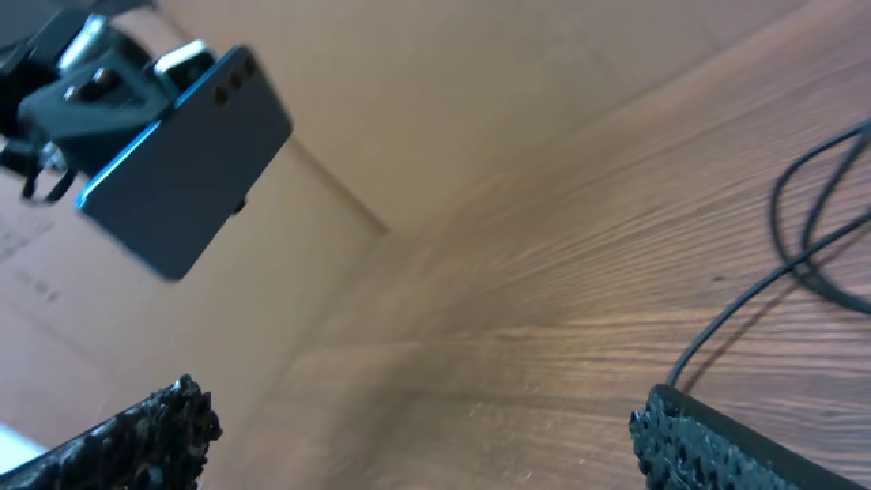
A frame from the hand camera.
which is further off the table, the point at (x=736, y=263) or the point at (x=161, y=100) It's the point at (x=161, y=100).
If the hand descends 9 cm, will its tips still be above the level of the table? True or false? true
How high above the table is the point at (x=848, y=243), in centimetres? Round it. Its height is 0 cm.
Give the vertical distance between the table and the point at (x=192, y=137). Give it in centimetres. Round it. It's 31 cm up.
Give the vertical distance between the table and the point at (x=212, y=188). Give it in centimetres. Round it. Its height is 28 cm.
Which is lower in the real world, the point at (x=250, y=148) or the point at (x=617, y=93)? The point at (x=617, y=93) is lower.
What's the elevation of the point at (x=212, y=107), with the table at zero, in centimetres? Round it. It's 31 cm up.
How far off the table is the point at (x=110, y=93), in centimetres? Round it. Its height is 36 cm.
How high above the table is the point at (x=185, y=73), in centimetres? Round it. Its height is 36 cm.
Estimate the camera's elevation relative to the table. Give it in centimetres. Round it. The camera is at 24 cm.
